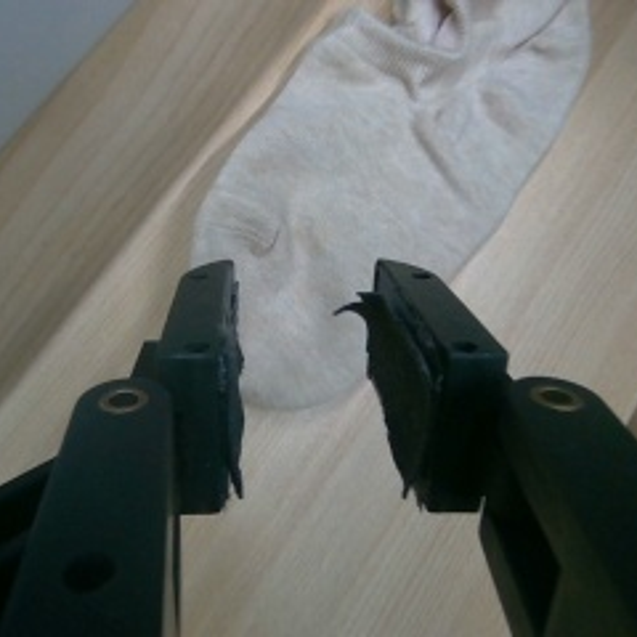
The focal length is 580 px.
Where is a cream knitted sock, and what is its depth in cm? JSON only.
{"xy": [378, 168], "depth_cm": 19.3}
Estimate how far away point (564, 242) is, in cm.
20.7
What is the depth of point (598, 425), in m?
0.069
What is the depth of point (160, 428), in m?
0.069
